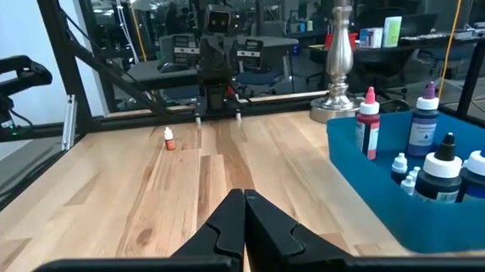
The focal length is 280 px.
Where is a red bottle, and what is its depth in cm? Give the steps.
Position in the image: (368, 117)
Edges: (357, 123), (379, 123)
Apparent span = 379 − 357 = 22 px
True span ≈ 3.3 cm
Depth = focal length × true span / apparent span = 280 × 3.3 / 22 = 42.0 cm
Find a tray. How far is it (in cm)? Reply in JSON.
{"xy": [432, 228], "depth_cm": 25.9}
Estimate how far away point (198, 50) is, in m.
0.54
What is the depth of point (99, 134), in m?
0.74
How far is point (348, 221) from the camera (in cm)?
33.6
